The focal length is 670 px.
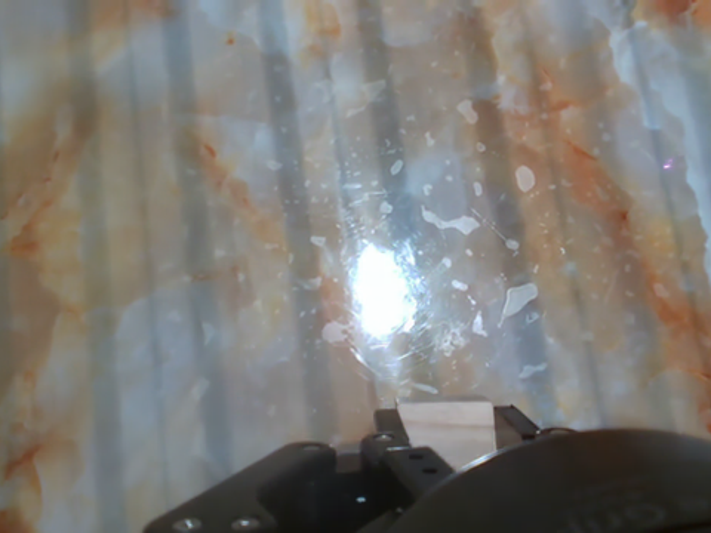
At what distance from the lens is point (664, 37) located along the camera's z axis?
303 millimetres

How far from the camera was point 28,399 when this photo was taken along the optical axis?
28.3 centimetres

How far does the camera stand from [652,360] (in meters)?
0.279

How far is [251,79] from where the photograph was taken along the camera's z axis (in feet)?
1.003

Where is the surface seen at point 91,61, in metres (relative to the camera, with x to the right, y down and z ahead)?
(-0.123, -0.095, 0.310)

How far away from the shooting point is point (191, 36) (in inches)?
12.22

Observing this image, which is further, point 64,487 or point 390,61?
point 390,61

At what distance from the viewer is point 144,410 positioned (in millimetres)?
281

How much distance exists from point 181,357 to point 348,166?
0.363 feet

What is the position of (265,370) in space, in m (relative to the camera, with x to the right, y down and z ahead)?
(-0.038, 0.044, 0.283)

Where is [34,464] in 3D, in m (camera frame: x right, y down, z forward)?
(-0.135, 0.083, 0.278)

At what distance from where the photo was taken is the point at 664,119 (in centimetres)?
29.7

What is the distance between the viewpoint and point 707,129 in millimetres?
295

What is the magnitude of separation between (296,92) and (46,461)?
19.3 centimetres

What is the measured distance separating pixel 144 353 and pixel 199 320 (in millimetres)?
27

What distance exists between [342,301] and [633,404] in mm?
125

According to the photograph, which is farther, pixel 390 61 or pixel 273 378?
pixel 390 61

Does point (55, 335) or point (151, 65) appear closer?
point (55, 335)

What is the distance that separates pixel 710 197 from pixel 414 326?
0.137 meters

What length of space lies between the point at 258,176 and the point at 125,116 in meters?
0.069

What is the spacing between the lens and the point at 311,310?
287 mm
